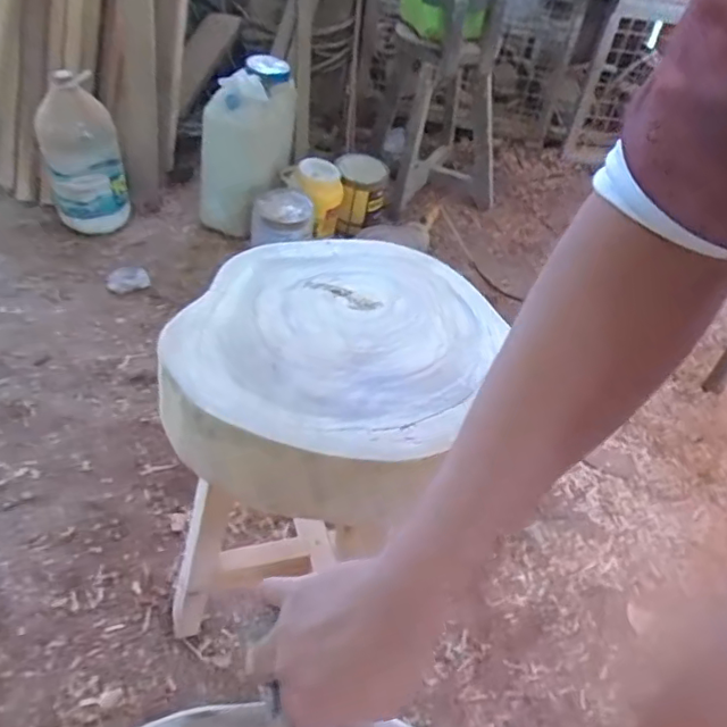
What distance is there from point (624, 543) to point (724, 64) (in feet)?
3.642

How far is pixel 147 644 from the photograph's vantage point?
3.295 feet

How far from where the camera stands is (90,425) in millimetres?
1268

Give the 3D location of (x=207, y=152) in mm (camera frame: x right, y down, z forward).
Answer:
(-418, -564, 1697)

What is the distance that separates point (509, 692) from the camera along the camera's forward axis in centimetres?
100.4

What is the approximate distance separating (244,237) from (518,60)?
5.009 ft

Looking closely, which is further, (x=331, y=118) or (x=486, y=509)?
(x=331, y=118)

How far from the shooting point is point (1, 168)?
1.905 meters

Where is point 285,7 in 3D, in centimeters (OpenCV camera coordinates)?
(-29.2, -133.8, 238.1)

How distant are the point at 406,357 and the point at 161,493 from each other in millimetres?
701

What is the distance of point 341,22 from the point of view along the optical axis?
2.513 meters

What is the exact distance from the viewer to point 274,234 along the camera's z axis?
160.1 centimetres

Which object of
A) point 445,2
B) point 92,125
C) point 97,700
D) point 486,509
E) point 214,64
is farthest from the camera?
point 214,64

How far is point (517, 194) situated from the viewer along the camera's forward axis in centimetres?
242.2

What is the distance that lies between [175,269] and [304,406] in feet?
3.962

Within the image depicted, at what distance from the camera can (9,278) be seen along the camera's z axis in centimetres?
159.6

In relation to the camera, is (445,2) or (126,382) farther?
(445,2)

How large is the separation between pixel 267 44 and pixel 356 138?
0.504m

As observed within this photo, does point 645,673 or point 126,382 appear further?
point 126,382

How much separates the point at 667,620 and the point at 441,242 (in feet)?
4.045

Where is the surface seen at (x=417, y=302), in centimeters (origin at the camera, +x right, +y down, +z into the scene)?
(6.5, -7.3, 76.0)

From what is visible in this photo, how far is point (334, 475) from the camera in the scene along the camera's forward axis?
23.52 inches

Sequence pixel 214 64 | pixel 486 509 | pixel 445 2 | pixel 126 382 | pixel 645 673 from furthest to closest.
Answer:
pixel 214 64, pixel 445 2, pixel 126 382, pixel 645 673, pixel 486 509
